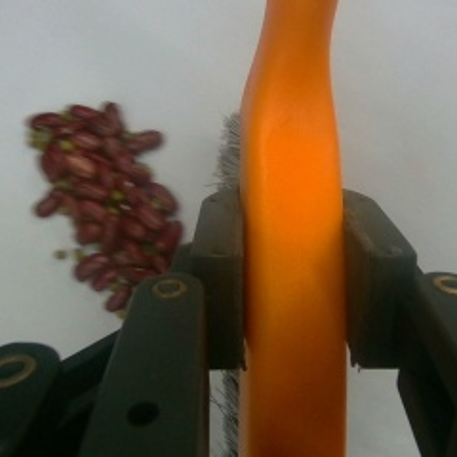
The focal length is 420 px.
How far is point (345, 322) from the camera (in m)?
0.085
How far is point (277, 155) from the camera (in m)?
0.076
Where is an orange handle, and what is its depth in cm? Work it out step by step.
Pixel: (292, 379)
Opposite edges: (246, 228), (341, 228)
Size in the image = 341 − 246 = 95 px
Physical size ≈ 1.9 cm
Distance from the camera = focal length × physical size / size in the image = 420 × 1.9 / 95 = 8.4 cm
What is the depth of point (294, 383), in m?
0.081
